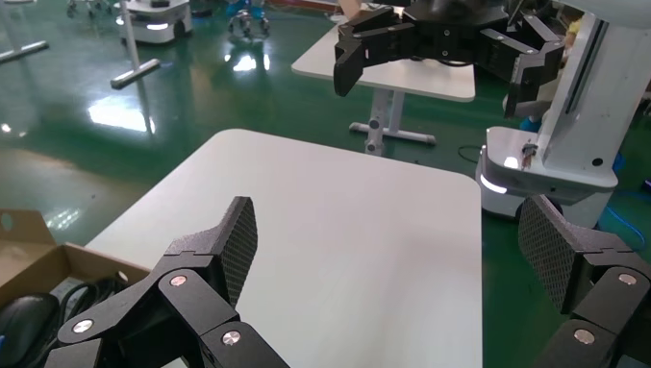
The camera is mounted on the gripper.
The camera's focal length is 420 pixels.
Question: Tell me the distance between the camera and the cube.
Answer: no cube in this image

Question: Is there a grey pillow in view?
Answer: no

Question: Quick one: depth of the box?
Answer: approx. 23.4 inches

